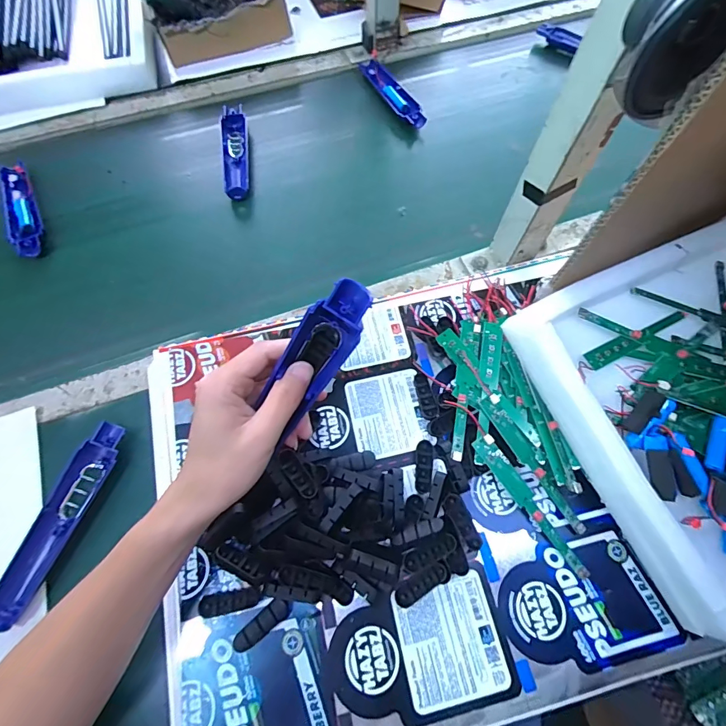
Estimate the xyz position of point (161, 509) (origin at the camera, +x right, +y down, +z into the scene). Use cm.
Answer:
(-13.3, 9.5, 29.5)

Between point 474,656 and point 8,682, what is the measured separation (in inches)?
12.91

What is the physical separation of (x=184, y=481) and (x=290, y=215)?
0.430 m

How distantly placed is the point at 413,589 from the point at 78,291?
0.525m

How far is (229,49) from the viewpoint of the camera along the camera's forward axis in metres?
0.653

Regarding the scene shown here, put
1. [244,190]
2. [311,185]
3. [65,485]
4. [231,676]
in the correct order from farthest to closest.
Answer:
[311,185] → [244,190] → [65,485] → [231,676]

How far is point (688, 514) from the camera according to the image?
1.211ft

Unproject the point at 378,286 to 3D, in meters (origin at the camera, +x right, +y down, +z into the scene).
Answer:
(0.019, -0.095, 0.503)

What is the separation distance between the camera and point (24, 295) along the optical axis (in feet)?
1.791

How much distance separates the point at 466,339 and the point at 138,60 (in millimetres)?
643

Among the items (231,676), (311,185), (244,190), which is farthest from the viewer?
(311,185)

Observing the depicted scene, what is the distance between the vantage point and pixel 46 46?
0.623 metres

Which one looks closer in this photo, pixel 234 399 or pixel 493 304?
pixel 234 399

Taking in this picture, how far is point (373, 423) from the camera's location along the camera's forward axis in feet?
1.450

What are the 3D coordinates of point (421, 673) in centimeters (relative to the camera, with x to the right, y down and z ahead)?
(4.7, 24.4, 36.8)

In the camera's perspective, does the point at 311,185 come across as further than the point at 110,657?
Yes

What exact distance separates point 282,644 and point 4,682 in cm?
18.3

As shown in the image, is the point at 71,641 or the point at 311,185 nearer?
the point at 71,641

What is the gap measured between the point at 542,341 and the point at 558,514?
0.526 feet

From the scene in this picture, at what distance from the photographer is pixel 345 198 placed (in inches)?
25.03

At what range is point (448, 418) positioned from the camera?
0.431 m

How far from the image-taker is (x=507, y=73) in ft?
2.171

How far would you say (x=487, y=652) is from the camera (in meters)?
0.372
